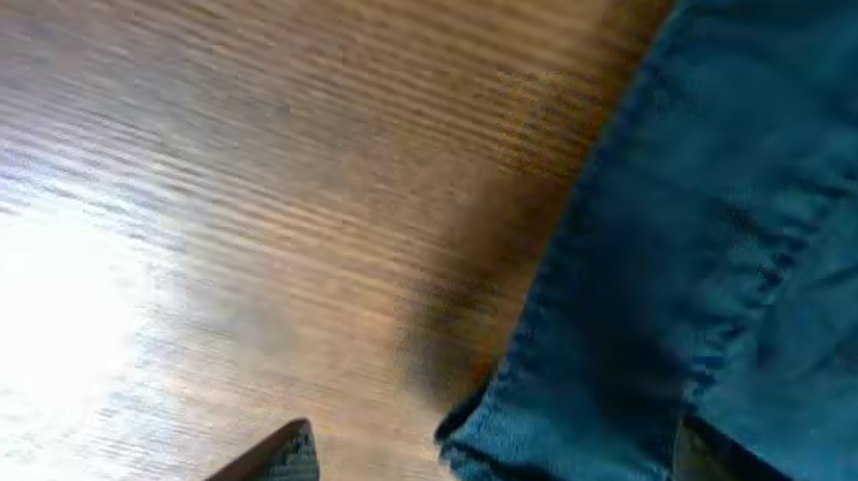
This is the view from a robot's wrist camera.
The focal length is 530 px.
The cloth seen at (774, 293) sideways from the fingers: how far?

Maybe 56 millimetres right.

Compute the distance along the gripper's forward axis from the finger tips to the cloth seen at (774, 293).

22 millimetres more.

